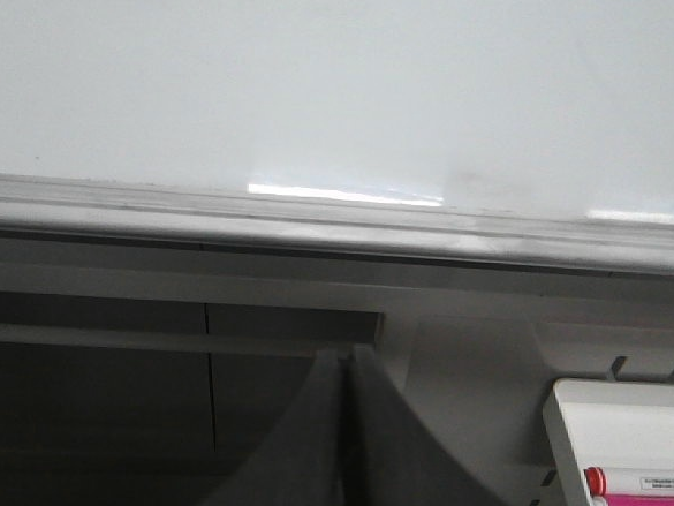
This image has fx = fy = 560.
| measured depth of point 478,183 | 24 cm. |
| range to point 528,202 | 24 cm. |
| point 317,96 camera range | 23 cm. |
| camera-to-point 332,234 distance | 23 cm. |
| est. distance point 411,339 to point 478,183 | 12 cm. |
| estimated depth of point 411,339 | 32 cm. |
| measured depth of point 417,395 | 37 cm. |
